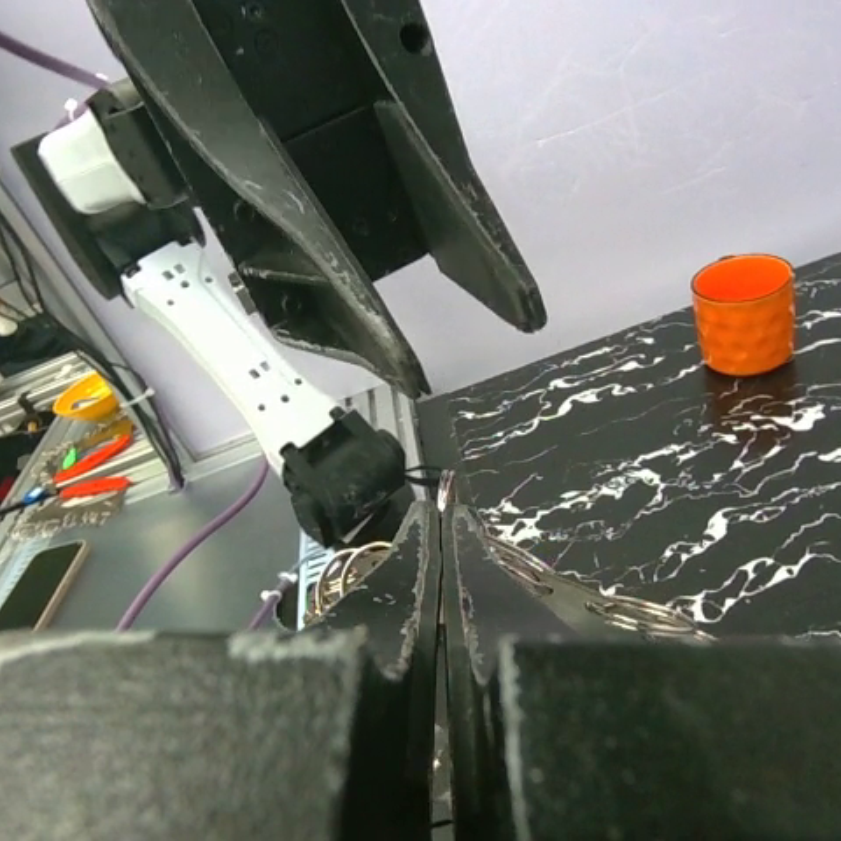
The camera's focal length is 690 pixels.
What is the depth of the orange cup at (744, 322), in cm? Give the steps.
True size: about 11.3 cm
Endpoints: (741, 256), (747, 375)
Size in pixels = sqrt((747 - 741)^2 + (375 - 256)^2) = 119 px
Depth = focal length * true size / size in pixels = 690 * 11.3 / 119 = 65.5 cm
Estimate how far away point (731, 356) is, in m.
0.635
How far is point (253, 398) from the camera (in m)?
0.504
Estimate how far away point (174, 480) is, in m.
0.813
